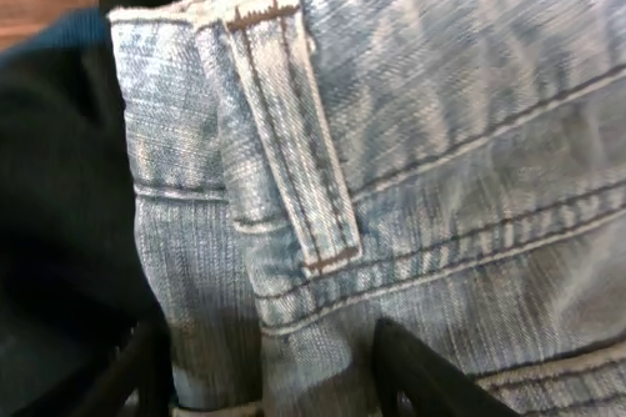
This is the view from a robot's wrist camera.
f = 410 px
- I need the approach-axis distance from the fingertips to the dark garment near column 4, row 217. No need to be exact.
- 1 cm.
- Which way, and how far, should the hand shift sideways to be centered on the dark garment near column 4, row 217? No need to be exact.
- Left 6 cm.
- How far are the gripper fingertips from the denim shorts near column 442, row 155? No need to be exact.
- 6 cm.
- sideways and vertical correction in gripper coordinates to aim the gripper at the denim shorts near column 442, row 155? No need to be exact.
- Right 4 cm and up 4 cm.
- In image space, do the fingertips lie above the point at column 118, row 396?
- Yes.
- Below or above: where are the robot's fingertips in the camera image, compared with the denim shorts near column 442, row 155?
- Below.
